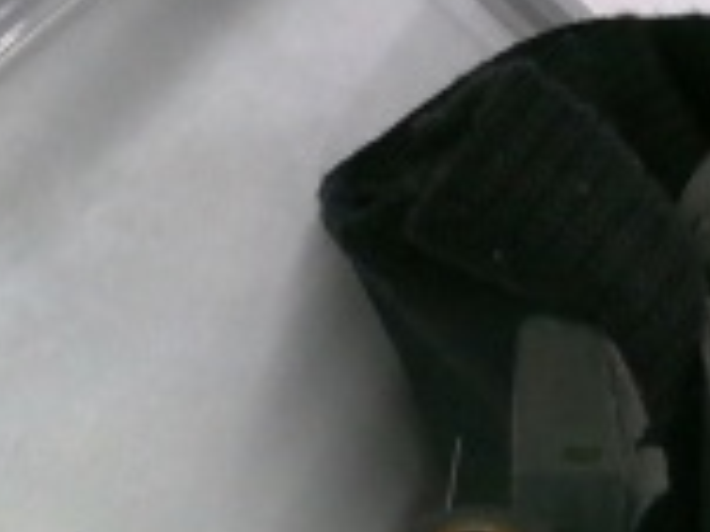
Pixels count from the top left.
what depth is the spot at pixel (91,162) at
0.15 meters
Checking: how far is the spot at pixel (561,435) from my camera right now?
0.08 meters
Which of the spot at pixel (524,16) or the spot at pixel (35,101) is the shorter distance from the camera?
The spot at pixel (35,101)
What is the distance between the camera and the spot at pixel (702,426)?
0.09 meters
